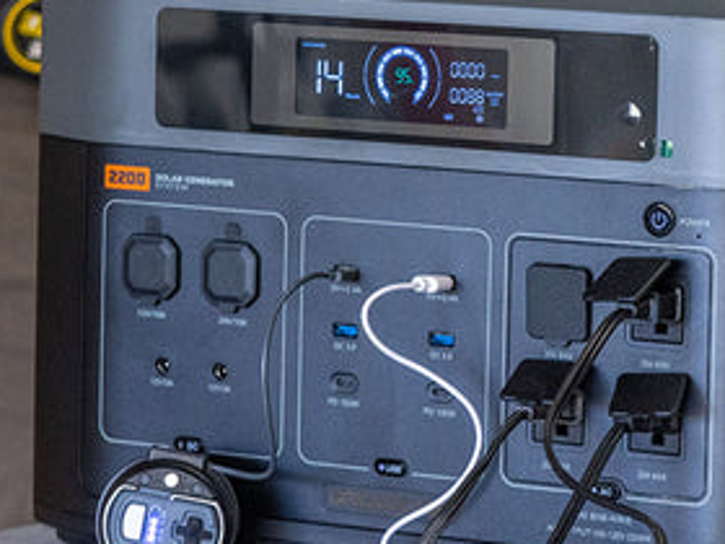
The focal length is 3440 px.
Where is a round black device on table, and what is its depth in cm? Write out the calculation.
Pixel: (167, 521)
Endpoints: (97, 542), (234, 498)
Size in the image = sqrt((234 - 97)**2 + (542 - 498)**2) = 144 px
Real size ~ 6.5 cm
Distance from the camera = focal length * real size / size in the image = 3440 * 6.5 / 144 = 155.3 cm
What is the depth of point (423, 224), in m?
1.539
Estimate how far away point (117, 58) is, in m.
1.618
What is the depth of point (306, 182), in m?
1.565
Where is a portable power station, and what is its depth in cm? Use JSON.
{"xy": [526, 213], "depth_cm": 151.9}
